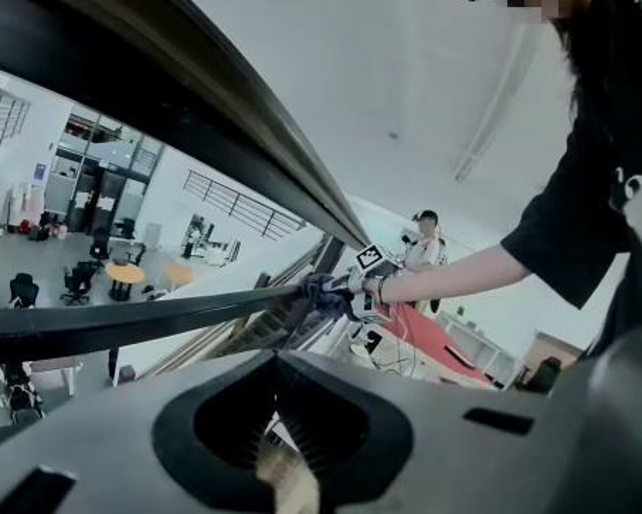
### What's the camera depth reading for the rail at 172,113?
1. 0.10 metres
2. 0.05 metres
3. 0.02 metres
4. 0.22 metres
1. 0.10 metres

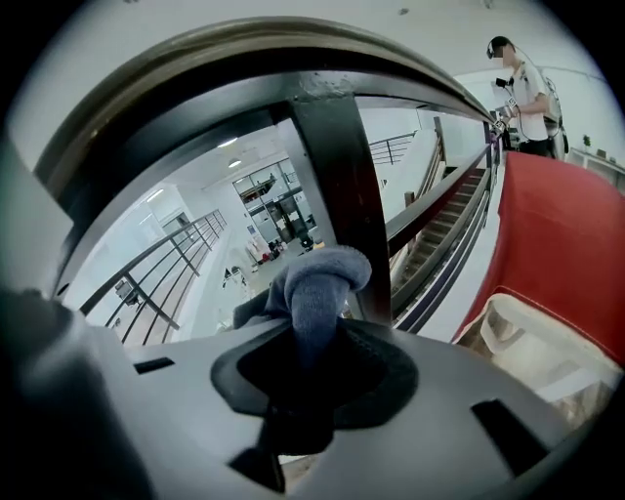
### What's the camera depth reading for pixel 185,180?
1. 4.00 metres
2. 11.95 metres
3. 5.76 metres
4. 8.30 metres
1. 4.00 metres

